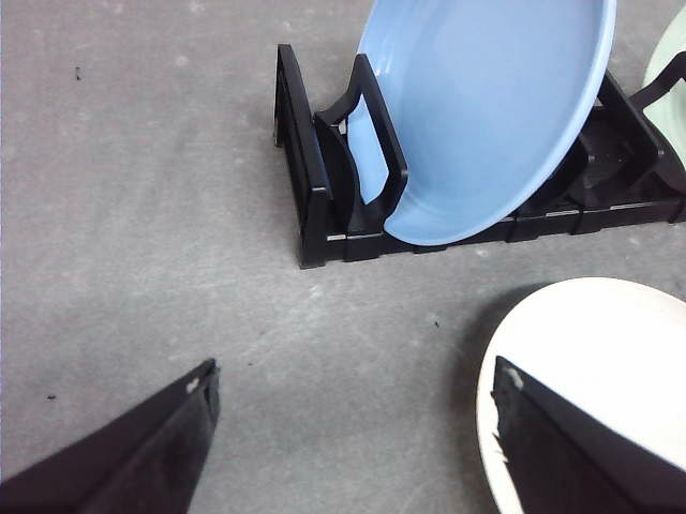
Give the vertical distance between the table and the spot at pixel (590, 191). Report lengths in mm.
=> 27
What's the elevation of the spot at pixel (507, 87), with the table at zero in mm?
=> 117
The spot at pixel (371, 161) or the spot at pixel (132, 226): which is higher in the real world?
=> spot at pixel (371, 161)
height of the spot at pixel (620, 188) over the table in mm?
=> 35
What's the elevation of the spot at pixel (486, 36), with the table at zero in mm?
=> 119
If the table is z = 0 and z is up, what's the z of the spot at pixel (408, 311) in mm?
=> 0
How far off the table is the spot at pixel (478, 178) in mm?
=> 78
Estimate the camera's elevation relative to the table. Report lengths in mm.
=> 278
